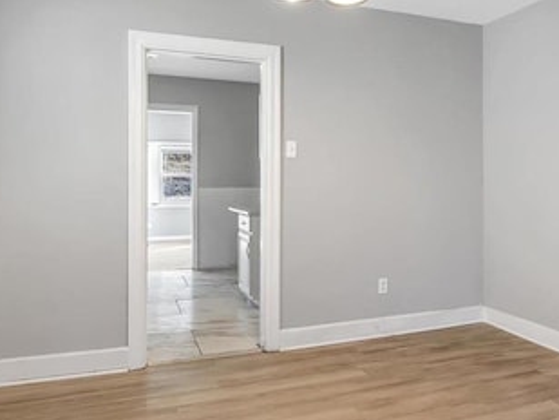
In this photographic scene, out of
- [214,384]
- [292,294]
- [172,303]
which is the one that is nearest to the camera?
[214,384]

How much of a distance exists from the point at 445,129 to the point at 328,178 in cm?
114

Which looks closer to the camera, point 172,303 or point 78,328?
point 78,328

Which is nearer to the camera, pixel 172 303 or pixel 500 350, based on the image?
pixel 500 350

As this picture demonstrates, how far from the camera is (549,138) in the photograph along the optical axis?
12.5 feet

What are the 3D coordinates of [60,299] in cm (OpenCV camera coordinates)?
(-132, 55, 372)

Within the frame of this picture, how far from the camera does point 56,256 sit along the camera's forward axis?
3.70m

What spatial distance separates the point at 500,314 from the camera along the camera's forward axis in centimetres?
441

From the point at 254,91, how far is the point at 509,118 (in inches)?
175

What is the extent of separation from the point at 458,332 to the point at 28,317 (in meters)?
3.05

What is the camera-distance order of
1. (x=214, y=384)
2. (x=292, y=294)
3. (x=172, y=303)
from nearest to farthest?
(x=214, y=384) < (x=292, y=294) < (x=172, y=303)

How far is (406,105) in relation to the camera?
434cm

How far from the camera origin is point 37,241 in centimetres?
367

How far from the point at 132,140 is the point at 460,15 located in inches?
107

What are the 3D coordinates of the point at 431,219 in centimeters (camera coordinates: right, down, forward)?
(127, 8, 446)

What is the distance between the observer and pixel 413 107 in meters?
4.36

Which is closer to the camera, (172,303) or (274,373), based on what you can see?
(274,373)

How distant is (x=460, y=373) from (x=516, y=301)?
1119 millimetres

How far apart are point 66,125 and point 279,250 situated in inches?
63.7

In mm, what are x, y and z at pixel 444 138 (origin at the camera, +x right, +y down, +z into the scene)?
(1391, -600, 4457)

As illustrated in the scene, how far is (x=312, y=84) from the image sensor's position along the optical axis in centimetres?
411

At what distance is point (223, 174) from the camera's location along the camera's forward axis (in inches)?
314

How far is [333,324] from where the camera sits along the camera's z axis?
13.9ft
